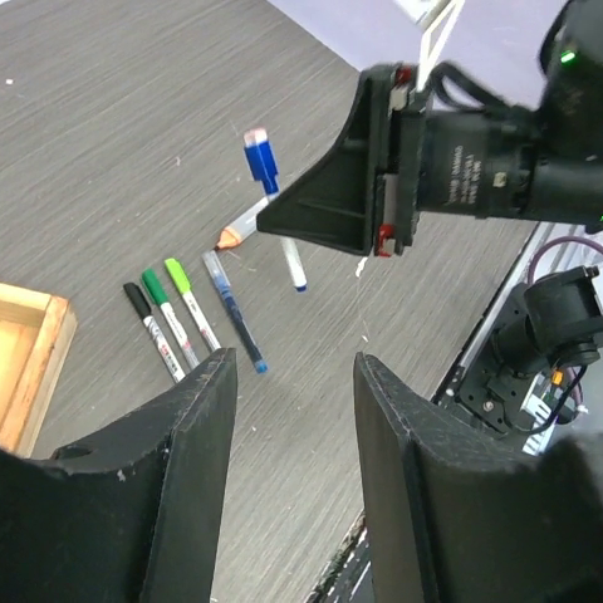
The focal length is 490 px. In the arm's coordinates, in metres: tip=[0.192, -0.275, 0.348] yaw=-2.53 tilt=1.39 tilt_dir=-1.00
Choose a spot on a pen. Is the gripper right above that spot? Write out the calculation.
Pen: pixel (133, 292)
Where the gripper would land: (197, 495)
Error right in the image ≈ -0.083 m
Error up in the image ≈ 0.183 m
Image right, in the arm's axes = (cos(yaw), sin(yaw)) = (cos(-2.53), sin(-2.53)) = (-0.819, -0.574)
Image up, in the arm's axes = (-sin(yaw), cos(yaw)) = (0.574, -0.819)
Move = error right × image right + error up × image up = -0.083 × (-0.819, -0.574) + 0.183 × (0.574, -0.819) = (0.173, -0.102) m
Target = tip + move = (0.192, -0.275) + (0.173, -0.102) = (0.365, -0.377) m
Distance to move = √(0.173² + (-0.102)²) = 0.201 m
Lined up (within 0.02 m)? 0.201 ≥ 0.02, so no
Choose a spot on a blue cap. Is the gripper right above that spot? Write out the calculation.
Blue cap: pixel (259, 156)
Where the gripper would land: (197, 495)
Error right in the image ≈ -0.001 m
Error up in the image ≈ 0.167 m
Image right, in the arm's axes = (cos(yaw), sin(yaw)) = (cos(-2.53), sin(-2.53)) = (-0.819, -0.574)
Image up, in the arm's axes = (-sin(yaw), cos(yaw)) = (0.574, -0.819)
Move = error right × image right + error up × image up = -0.001 × (-0.819, -0.574) + 0.167 × (0.574, -0.819) = (0.097, -0.136) m
Target = tip + move = (0.192, -0.275) + (0.097, -0.136) = (0.289, -0.411) m
Distance to move = √(0.097² + (-0.136)²) = 0.167 m
Lined up (within 0.02 m)? 0.167 ≥ 0.02, so no
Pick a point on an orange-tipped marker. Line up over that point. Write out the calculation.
Orange-tipped marker: pixel (240, 229)
Where the gripper would land: (197, 495)
Error right in the image ≈ 0.015 m
Error up in the image ≈ 0.274 m
Image right, in the arm's axes = (cos(yaw), sin(yaw)) = (cos(-2.53), sin(-2.53)) = (-0.819, -0.574)
Image up, in the arm's axes = (-sin(yaw), cos(yaw)) = (0.574, -0.819)
Move = error right × image right + error up × image up = 0.015 × (-0.819, -0.574) + 0.274 × (0.574, -0.819) = (0.145, -0.233) m
Target = tip + move = (0.192, -0.275) + (0.145, -0.233) = (0.337, -0.508) m
Distance to move = √(0.145² + (-0.233)²) = 0.274 m
Already lined up (within 0.02 m)? 0.274 ≥ 0.02, so no
